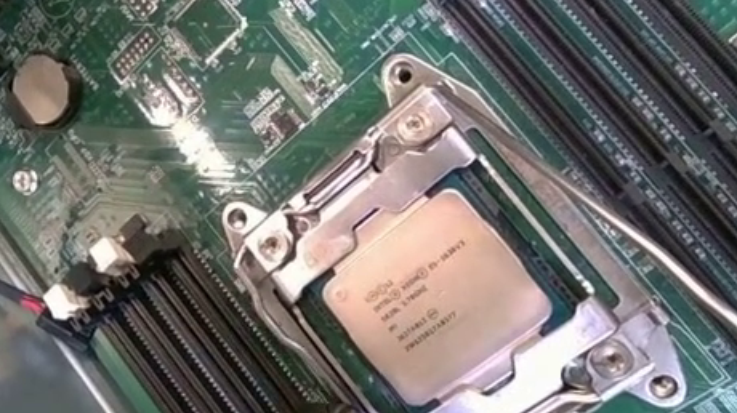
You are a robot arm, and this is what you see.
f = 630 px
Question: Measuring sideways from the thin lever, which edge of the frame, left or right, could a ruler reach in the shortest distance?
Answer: Right.

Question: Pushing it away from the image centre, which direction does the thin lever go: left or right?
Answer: Right.

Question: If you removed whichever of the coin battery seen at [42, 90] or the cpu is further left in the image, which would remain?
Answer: The cpu.

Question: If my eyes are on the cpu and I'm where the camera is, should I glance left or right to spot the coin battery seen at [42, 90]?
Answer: Left.

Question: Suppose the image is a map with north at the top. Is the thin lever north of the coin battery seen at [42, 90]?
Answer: No.

